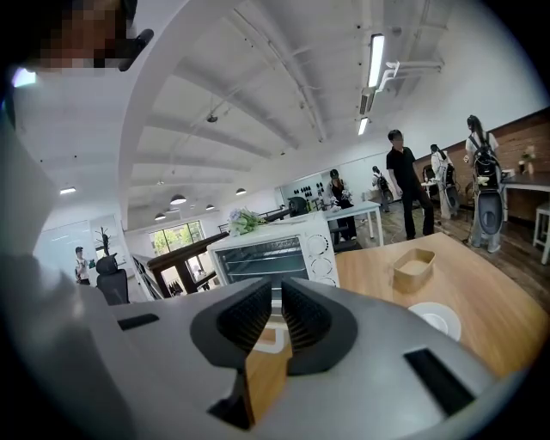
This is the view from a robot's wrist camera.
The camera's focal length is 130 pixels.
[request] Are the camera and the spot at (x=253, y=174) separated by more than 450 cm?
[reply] Yes.
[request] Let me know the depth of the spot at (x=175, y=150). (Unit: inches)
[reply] Approx. 127.3 in.
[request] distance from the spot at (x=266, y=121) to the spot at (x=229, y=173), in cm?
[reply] Approx. 384.8 cm.
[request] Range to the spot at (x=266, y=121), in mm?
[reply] Approx. 3378 mm.
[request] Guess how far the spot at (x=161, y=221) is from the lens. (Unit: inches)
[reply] Approx. 217.9 in.
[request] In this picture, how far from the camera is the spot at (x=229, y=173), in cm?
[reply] Approx. 643.8 cm.
